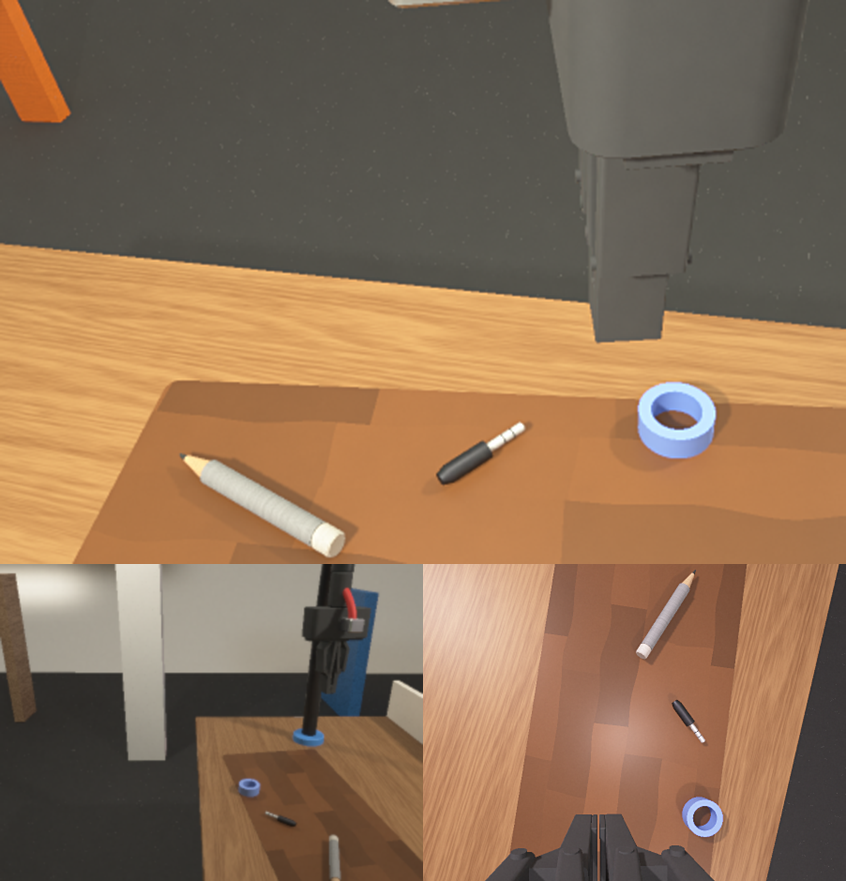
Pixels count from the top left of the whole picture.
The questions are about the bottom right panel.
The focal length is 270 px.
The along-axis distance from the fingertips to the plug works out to 9.2in.
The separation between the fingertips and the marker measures 12.7in.
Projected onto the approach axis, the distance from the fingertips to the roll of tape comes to 9.2in.
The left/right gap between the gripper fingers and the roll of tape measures 6.0in to the right.
